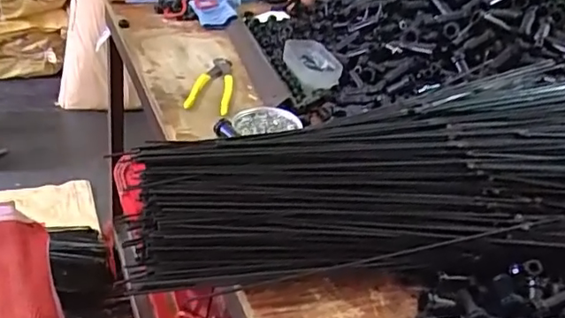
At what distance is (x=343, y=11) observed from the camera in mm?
1045

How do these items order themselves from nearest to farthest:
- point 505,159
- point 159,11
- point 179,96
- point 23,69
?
point 505,159
point 179,96
point 159,11
point 23,69

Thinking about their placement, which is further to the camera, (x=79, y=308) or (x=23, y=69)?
(x=23, y=69)

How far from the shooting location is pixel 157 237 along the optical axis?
0.502m

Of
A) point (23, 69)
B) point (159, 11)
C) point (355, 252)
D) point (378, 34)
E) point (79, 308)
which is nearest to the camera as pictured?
point (355, 252)

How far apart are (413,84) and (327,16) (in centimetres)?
30.1

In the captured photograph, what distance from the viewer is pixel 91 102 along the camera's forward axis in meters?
1.995

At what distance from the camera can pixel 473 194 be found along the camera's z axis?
569 millimetres

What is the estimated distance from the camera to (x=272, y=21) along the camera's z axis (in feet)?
3.514

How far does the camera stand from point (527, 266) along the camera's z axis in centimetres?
53.6

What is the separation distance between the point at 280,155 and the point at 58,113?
5.432ft

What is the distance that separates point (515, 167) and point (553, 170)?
0.037 m

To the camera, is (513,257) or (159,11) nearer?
(513,257)

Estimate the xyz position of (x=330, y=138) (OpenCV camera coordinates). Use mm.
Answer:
(45, -20, 575)

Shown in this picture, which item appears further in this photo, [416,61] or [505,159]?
[416,61]

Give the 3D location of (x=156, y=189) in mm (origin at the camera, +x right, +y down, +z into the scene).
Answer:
(-112, 27, 509)

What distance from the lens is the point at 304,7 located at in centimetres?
112.6

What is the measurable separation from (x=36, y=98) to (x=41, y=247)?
147.5 cm

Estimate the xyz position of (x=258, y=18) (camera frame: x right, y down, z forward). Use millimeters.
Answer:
(-45, -258, 1076)

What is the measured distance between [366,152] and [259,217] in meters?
0.127

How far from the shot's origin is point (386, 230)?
544 millimetres

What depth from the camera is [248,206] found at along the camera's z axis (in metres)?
0.523

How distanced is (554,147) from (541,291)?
15.9cm
